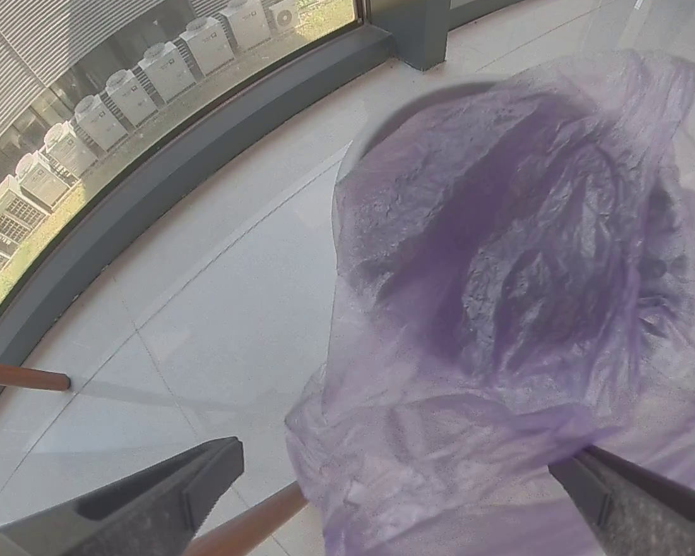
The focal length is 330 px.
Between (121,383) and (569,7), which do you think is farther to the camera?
(569,7)

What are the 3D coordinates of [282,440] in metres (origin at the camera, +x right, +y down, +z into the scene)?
(-0.077, 0.186, 0.353)

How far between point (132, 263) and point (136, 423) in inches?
9.40

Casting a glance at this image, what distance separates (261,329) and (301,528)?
0.786ft

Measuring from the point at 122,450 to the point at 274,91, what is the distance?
0.576m

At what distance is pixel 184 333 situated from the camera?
41.7 centimetres

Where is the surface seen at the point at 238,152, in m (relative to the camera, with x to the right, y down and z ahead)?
(-0.180, -0.203, 0.509)

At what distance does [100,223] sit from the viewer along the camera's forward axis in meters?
0.447

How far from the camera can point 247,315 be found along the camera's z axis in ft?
1.355

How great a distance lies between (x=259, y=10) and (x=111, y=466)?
2.285 ft

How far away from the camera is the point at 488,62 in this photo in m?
0.530

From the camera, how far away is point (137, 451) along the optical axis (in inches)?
14.50

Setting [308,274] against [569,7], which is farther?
[569,7]

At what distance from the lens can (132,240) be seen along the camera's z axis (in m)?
0.482

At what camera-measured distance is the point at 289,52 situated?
513 mm

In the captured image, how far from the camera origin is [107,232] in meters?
0.442

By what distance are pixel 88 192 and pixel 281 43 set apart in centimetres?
40.3

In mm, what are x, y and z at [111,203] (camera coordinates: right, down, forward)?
(-375, -118, 458)

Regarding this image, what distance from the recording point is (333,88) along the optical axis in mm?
535

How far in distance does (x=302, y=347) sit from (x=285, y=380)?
0.043 meters
